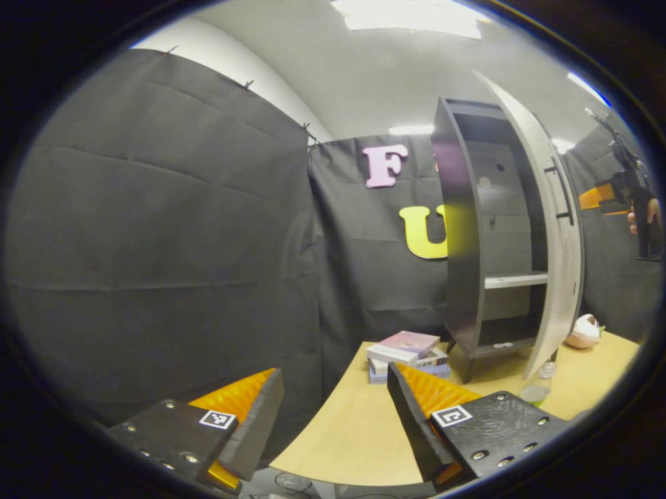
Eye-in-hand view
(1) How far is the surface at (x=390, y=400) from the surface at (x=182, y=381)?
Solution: 0.599 metres
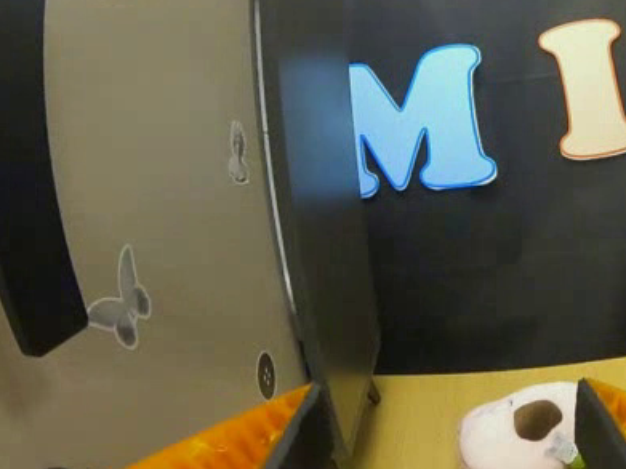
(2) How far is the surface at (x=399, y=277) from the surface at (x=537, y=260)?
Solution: 0.083 metres
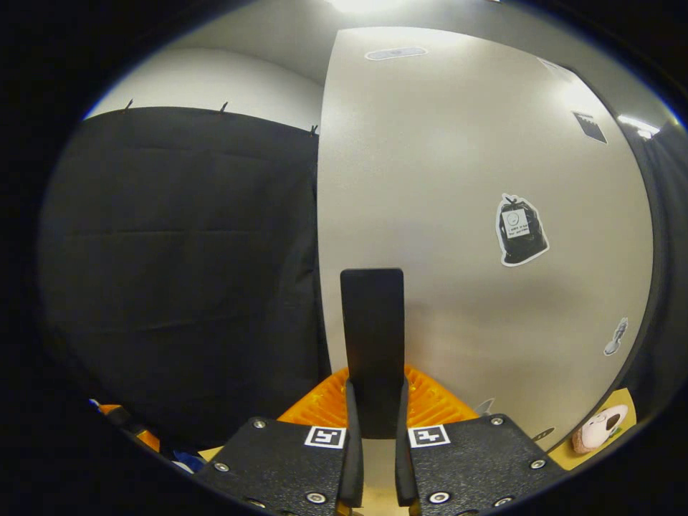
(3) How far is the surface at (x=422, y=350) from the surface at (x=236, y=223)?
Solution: 0.402 metres
